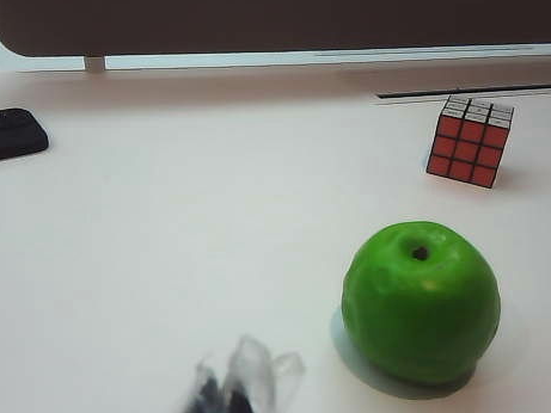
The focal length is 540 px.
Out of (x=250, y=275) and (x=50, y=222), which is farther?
(x=50, y=222)

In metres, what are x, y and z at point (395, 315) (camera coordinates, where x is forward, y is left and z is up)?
(0.261, -0.057, -0.052)

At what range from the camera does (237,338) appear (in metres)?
0.306

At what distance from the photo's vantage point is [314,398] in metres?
0.277

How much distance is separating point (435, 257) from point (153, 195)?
0.236m

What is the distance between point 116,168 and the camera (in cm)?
45.5

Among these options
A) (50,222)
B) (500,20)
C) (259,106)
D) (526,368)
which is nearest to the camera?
(526,368)

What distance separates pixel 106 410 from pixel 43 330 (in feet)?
0.221

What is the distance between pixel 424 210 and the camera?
0.436 m

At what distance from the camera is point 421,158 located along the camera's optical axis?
1.696 feet

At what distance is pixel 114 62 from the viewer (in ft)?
2.222

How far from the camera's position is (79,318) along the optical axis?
12.23 inches

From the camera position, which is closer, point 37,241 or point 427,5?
point 37,241

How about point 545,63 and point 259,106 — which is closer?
point 259,106

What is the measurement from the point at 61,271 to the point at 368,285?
0.638 ft

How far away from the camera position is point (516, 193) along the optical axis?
47.0 cm

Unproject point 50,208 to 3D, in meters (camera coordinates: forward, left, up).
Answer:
(0.400, 0.165, -0.001)

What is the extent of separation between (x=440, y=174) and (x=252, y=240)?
201 millimetres

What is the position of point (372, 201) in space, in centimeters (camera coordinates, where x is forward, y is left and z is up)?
(44.3, -7.9, 0.4)

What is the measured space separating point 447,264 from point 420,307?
1.03 inches

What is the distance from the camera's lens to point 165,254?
14.32 inches

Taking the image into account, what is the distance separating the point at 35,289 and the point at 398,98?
0.470 metres

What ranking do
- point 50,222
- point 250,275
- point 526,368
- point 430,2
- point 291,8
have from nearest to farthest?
point 526,368 → point 250,275 → point 50,222 → point 291,8 → point 430,2
